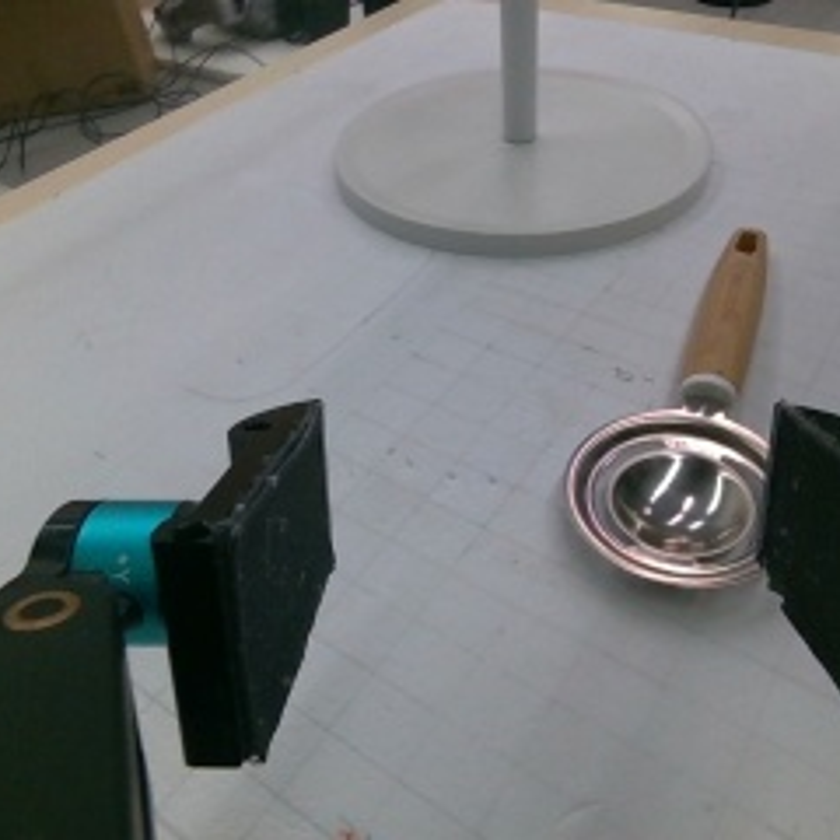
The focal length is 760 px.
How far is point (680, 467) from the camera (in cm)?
24.9
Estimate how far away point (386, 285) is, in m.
0.350
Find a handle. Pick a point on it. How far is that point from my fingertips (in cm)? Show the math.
Where the fingertips would meet: pixel (537, 469), depth ≈ 11.4 cm
Handle: pixel (726, 316), depth ≈ 29.0 cm
Ahead = object depth - fingertip depth = 29.0 - 11.4 = 17.6 cm
Right of the fingertips ≈ 8.7 cm
Down from the fingertips ≈ -4.6 cm
Straight-line distance = sqrt(ahead^2 + right^2 + down^2) = sqrt(17.6^2 + 8.7^2 + (-4.6)^2) = 20.2 cm
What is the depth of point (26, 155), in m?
1.878
